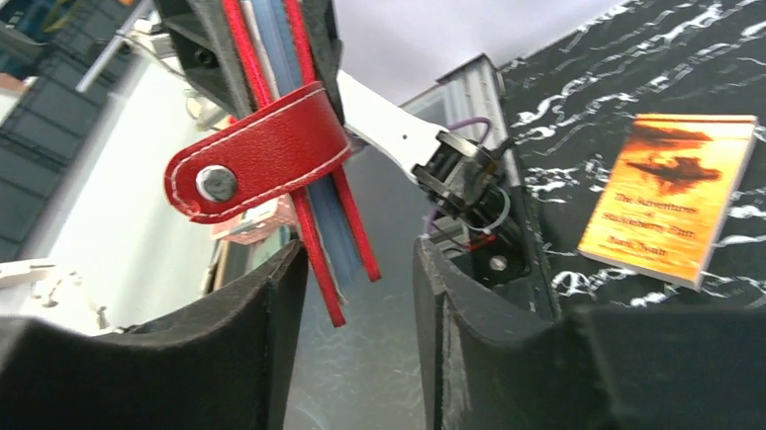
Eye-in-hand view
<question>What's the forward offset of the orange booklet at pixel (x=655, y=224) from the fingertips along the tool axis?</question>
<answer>Around 16.0cm to go.</answer>
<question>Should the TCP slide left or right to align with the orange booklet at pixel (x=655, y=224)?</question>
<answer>Right!</answer>
